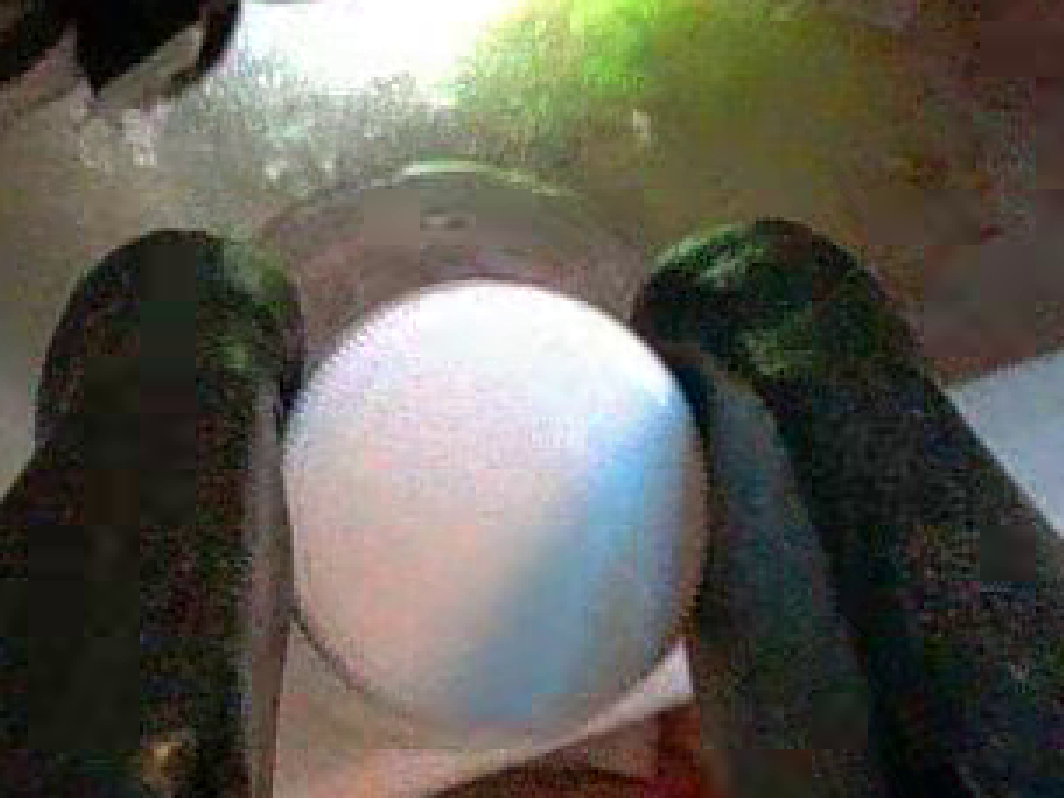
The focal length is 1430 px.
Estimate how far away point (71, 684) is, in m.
0.060
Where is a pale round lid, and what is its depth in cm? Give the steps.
Pixel: (491, 446)
Edge pixels: (495, 285), (495, 733)
Size in pixels = 733 - 285 = 448 px
Actual size: about 2.7 cm
Distance from the camera = focal length * actual size / size in pixels = 1430 * 2.7 / 448 = 8.6 cm
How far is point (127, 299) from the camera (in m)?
0.090
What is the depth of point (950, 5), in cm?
40.4
